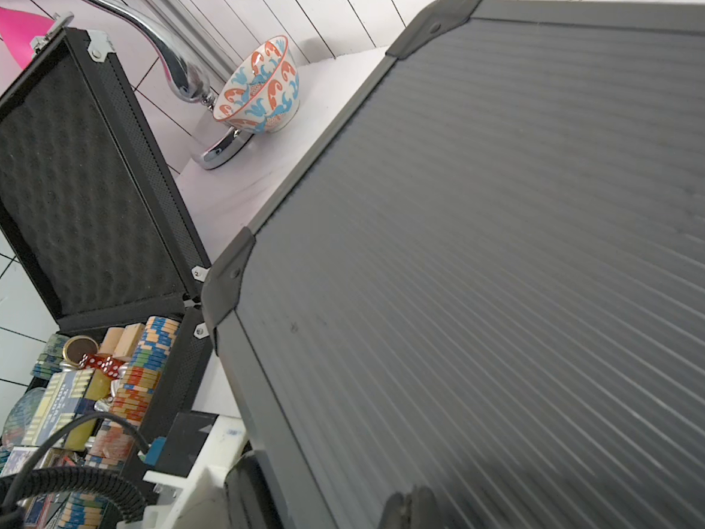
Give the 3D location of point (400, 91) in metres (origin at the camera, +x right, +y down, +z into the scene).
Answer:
(0.025, -0.078, 0.200)

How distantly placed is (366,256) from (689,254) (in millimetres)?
103

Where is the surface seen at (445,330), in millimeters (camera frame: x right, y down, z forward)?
(29, 19, 119)

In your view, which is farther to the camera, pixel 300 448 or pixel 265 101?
pixel 265 101

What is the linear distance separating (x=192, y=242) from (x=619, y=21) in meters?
0.367

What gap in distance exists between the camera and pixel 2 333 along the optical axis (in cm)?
60.4

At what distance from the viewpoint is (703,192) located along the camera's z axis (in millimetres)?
90

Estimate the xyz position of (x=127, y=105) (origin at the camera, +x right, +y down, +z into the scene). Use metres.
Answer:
(-0.183, -0.123, 0.379)

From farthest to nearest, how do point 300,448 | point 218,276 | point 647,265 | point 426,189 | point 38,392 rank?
point 38,392, point 218,276, point 426,189, point 300,448, point 647,265

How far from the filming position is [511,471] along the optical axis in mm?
92

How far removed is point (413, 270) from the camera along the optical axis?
13.9 cm

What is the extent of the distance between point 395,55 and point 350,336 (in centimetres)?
14.7

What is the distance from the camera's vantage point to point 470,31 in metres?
0.186

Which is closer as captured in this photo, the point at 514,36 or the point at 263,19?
the point at 514,36

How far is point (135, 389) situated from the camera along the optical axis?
0.380 m

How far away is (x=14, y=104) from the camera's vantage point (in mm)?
428

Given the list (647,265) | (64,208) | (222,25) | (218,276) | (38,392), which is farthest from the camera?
(222,25)

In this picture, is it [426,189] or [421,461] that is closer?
[421,461]

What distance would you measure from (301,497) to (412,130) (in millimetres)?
141

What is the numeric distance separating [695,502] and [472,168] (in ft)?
0.364

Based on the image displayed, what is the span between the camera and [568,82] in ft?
0.435

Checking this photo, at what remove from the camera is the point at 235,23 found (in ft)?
2.058

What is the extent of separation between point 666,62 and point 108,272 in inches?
19.62
